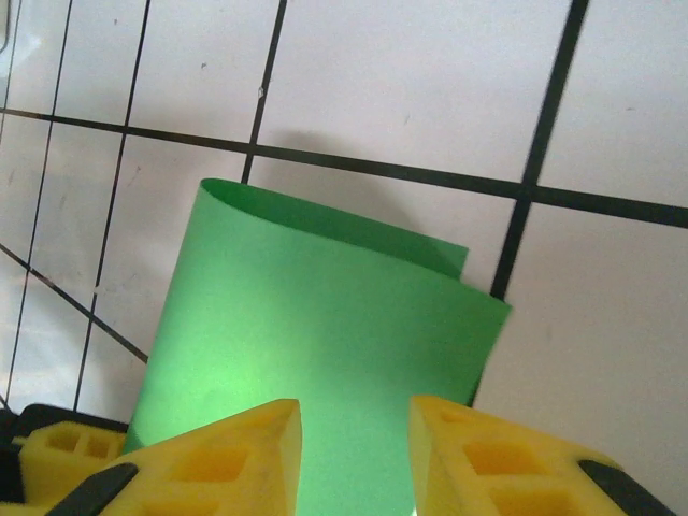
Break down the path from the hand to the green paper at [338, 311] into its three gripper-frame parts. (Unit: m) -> 0.004 meters left, then 0.011 meters up, then 0.026 meters forward
